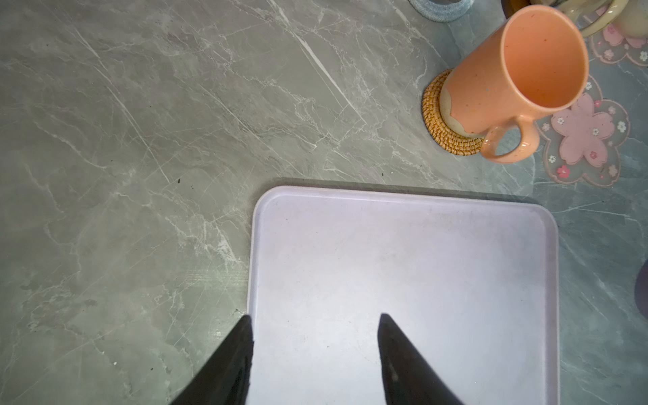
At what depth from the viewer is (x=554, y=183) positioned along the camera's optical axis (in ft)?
1.012

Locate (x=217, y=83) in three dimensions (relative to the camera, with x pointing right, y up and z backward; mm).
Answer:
(-115, 126, -263)

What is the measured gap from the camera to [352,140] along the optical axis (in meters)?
0.278

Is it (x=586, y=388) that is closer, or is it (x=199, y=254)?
(x=199, y=254)

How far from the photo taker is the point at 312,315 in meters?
0.258

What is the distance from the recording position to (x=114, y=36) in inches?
9.96

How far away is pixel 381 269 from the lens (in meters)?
0.271

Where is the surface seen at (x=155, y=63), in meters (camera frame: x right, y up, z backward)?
(-0.182, 0.143, -0.256)

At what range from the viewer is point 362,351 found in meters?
0.263

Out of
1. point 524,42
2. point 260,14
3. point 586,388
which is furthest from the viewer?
point 586,388

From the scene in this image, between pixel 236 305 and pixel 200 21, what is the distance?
31.0 centimetres

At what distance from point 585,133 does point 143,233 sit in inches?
22.80

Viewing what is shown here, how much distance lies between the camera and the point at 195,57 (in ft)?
0.859

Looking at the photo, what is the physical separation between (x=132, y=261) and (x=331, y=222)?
0.717 feet

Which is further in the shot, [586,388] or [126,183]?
[586,388]

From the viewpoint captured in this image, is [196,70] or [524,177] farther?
[524,177]

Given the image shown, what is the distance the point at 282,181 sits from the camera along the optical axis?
0.266 metres

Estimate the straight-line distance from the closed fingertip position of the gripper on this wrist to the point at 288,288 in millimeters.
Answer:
171

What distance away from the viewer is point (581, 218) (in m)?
0.310

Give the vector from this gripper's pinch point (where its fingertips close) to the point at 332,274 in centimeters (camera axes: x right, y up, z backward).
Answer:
(1.8, -3.1, -16.9)

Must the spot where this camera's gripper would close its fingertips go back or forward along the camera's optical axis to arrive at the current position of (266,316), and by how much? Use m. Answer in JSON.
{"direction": "forward", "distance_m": 0.157}

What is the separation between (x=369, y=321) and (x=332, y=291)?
2.17 inches

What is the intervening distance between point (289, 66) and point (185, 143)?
0.483ft

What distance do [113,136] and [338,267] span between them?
0.284 m

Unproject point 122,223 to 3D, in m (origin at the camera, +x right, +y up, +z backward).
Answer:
(-0.210, -0.024, -0.244)

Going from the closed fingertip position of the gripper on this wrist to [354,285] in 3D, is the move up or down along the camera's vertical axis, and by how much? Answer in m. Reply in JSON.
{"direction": "down", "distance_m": 0.045}

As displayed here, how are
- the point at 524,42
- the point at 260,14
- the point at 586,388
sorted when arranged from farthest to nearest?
the point at 586,388 → the point at 260,14 → the point at 524,42
